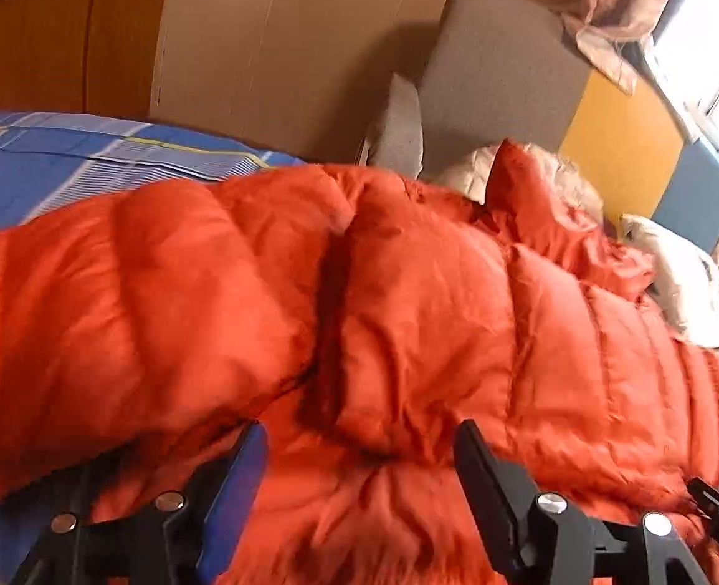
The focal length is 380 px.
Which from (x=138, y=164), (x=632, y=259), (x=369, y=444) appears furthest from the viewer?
(x=632, y=259)

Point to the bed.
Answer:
(17, 166)

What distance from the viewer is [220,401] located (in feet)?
0.37

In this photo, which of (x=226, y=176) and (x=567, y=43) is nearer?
(x=226, y=176)

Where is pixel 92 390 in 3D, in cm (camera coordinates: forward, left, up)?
(9.5, 8.2, -2.8)

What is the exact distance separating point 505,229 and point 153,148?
28.2cm

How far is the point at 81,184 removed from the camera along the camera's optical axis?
0.22m

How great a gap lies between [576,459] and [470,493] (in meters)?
0.07

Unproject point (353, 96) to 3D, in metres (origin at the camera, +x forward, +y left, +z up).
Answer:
(1.130, 0.018, 0.634)

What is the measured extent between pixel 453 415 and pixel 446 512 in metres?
0.04

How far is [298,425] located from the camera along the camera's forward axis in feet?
0.43

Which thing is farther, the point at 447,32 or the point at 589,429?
the point at 447,32

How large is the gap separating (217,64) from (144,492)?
4.530 ft

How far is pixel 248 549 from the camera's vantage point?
0.09 meters

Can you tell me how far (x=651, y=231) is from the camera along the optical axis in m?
0.66

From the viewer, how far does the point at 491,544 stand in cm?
7.0

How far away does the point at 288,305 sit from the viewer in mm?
157

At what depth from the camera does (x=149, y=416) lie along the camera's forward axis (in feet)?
0.33
